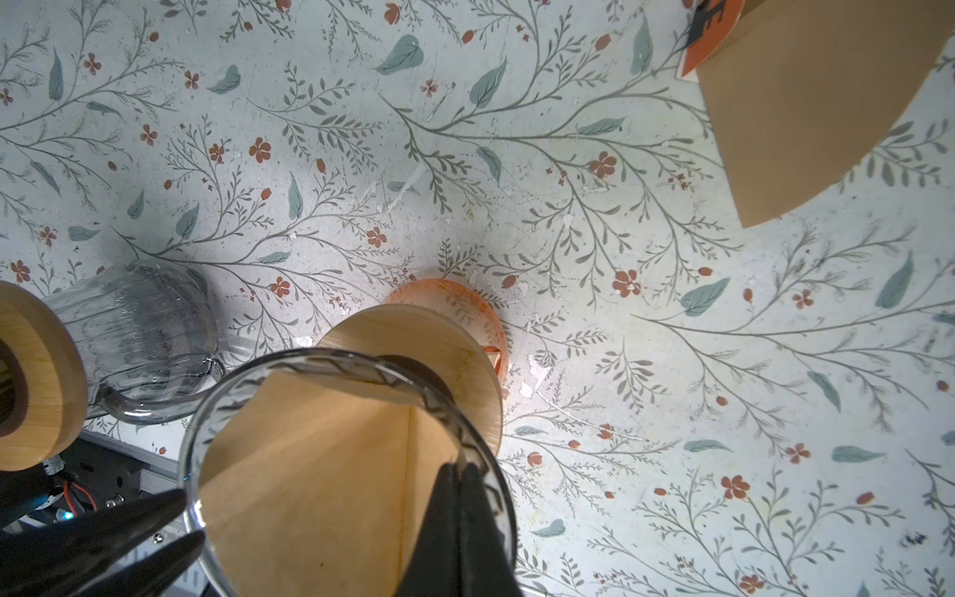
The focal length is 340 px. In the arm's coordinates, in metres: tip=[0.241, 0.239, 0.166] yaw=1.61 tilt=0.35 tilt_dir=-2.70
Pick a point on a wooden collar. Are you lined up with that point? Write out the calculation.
Wooden collar: pixel (439, 336)
Spot straight below the gripper: (475, 391)
Offset right in the image ~ -0.016 m
Offset up in the image ~ 0.024 m
Image right, in the arm's axes = (cos(yaw), sin(yaw)) = (cos(1.61), sin(1.61)) = (-0.039, 0.999)
Image up, in the arm's axes = (-sin(yaw), cos(yaw)) = (-0.999, -0.039)
Move = offset right * image right + offset up * image up = -0.016 * (-0.039, 0.999) + 0.024 * (-0.999, -0.039) = (-0.023, -0.017) m
New position = tip + move = (0.241, 0.239) + (-0.023, -0.017) = (0.218, 0.222) m
Length of the move = sqrt((-0.023)**2 + (-0.017)**2) = 0.029 m
Lined up (within 0.02 m)? 0.029 >= 0.02, so no
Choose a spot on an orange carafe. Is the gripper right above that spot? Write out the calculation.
Orange carafe: pixel (454, 297)
Spot straight below the gripper: (475, 391)
Offset right in the image ~ -0.022 m
Offset up in the image ~ 0.026 m
Image right, in the arm's axes = (cos(yaw), sin(yaw)) = (cos(1.61), sin(1.61)) = (-0.039, 0.999)
Image up, in the arm's axes = (-sin(yaw), cos(yaw)) = (-0.999, -0.039)
Move = offset right * image right + offset up * image up = -0.022 * (-0.039, 0.999) + 0.026 * (-0.999, -0.039) = (-0.025, -0.023) m
New position = tip + move = (0.241, 0.239) + (-0.025, -0.023) = (0.216, 0.216) m
Length of the move = sqrt((-0.025)**2 + (-0.023)**2) = 0.034 m
Lined up (within 0.02 m)? 0.034 >= 0.02, so no
